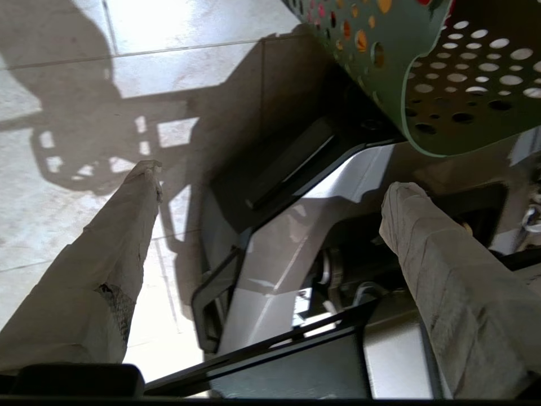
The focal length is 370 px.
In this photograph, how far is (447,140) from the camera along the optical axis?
336 mm

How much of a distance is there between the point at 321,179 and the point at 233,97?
25.2 centimetres

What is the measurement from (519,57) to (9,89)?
59.1cm

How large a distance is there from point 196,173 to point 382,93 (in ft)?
1.266

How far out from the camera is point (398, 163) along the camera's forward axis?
1.323ft

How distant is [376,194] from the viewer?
420 millimetres

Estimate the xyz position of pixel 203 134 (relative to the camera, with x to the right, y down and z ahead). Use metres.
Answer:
(-0.109, -0.110, 0.575)

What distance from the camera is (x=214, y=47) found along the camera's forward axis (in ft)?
1.683

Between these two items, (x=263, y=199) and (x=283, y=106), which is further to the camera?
(x=283, y=106)

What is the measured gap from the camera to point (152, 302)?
2.639 feet

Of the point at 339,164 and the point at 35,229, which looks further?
the point at 35,229

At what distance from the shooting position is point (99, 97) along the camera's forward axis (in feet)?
1.579

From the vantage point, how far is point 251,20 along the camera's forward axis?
51.4 cm

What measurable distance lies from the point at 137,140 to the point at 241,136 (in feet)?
0.554

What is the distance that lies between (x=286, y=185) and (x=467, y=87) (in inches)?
8.37

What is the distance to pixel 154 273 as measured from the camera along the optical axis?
0.747m

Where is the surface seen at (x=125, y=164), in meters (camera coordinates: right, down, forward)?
(-0.228, -0.060, 0.556)

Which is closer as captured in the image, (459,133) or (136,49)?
(459,133)

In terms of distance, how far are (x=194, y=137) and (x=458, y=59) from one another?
0.366m

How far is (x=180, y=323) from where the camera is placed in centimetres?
88.9

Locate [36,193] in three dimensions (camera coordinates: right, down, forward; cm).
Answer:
(-36.0, -1.5, 52.9)
